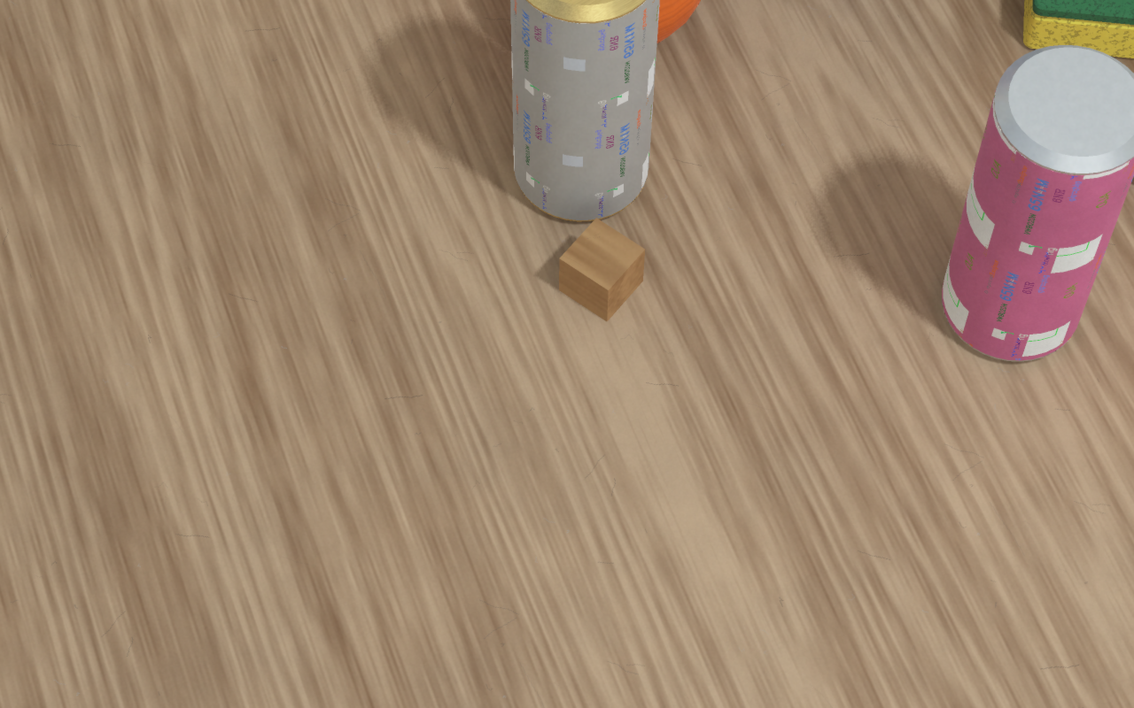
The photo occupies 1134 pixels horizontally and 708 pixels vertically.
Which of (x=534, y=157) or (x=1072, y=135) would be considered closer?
(x=1072, y=135)

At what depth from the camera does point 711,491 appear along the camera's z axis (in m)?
0.889

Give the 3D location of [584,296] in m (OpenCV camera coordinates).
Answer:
(0.007, -0.022, 0.921)

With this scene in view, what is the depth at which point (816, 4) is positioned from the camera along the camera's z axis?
3.283 feet

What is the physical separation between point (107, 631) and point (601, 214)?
0.246 meters

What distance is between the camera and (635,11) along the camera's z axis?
0.838m

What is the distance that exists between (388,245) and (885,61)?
0.218m

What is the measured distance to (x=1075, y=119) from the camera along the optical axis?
31.85 inches

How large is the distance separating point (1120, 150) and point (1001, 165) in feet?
0.133

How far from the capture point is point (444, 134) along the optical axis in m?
0.967

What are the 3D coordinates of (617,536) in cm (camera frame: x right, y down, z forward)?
(1.8, 6.6, 87.9)

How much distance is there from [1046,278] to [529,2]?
0.680 feet

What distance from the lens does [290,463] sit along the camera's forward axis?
893mm

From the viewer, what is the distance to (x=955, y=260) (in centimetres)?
89.5

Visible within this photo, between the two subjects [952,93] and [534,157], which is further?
[952,93]

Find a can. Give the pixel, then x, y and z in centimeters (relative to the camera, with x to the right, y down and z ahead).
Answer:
(1041,202), at (16.0, -5.1, 82.1)

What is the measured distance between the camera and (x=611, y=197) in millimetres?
932

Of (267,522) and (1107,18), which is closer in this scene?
(267,522)
